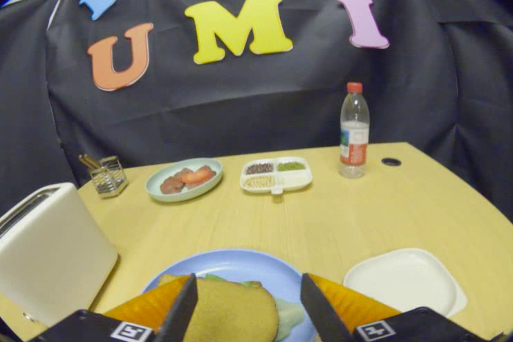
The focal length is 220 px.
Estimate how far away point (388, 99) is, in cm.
68.5
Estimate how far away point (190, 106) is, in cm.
74.1
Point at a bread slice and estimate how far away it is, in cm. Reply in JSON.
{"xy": [235, 320], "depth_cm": 16.0}
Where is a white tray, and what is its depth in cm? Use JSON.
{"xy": [287, 181], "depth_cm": 47.2}
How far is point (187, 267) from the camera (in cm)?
25.7
